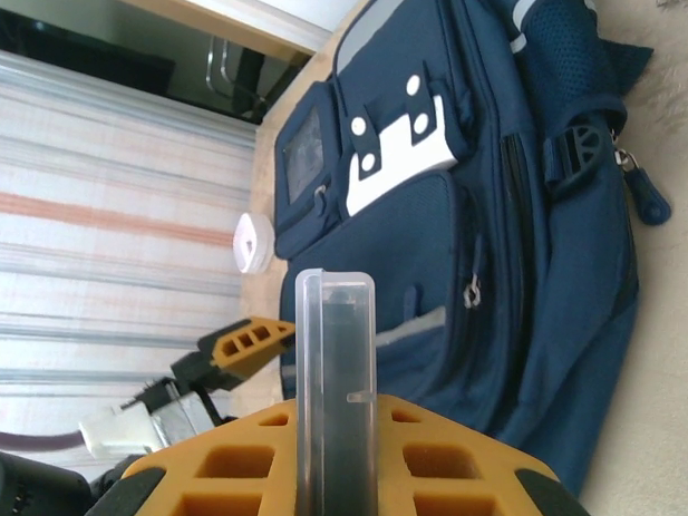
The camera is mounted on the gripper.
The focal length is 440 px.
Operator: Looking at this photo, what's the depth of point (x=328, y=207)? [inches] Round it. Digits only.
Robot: 16
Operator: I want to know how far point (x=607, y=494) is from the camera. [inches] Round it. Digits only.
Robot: 9
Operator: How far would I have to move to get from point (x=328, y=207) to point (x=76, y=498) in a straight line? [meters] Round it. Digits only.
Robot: 0.27
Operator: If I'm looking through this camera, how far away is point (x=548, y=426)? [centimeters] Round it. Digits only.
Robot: 22
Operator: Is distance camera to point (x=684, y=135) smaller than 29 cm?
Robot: yes
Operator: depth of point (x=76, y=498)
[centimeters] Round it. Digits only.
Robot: 23
